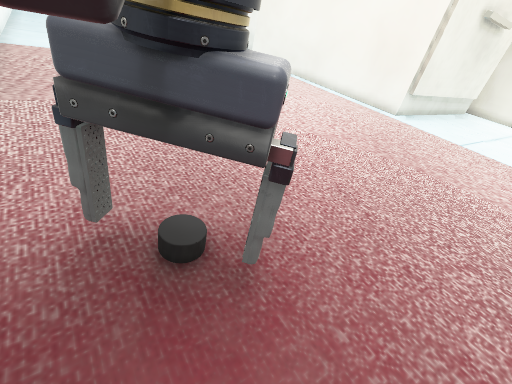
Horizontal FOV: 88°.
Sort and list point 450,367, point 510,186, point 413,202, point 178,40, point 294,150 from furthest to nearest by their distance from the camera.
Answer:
point 510,186 > point 413,202 > point 450,367 > point 294,150 > point 178,40

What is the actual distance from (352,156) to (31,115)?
505 mm

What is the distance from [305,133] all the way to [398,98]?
0.639 meters

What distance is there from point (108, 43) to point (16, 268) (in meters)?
0.166

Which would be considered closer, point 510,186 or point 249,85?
point 249,85

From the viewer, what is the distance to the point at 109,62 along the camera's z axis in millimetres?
120

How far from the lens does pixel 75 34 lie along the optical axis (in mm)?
116

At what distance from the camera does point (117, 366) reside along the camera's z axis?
145 millimetres

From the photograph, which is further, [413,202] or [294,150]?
[413,202]

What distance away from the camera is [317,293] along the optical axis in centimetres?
21.1

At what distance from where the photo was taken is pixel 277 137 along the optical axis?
1.604ft

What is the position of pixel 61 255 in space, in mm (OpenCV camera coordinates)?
(-144, 47, 196)

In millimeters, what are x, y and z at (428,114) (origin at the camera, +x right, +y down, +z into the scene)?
(735, -330, 1131)

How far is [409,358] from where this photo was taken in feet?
0.592

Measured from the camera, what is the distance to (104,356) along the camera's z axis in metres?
0.148

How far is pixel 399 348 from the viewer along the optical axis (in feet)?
0.608

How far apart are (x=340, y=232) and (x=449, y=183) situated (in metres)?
0.308

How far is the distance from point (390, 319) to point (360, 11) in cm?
118.5

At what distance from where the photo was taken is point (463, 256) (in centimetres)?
29.0

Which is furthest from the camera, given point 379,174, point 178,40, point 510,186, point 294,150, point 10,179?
point 510,186

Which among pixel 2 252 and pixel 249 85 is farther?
pixel 2 252

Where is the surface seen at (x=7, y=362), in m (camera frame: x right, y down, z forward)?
(-0.128, 0.088, 0.137)

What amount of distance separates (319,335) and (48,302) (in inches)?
6.95
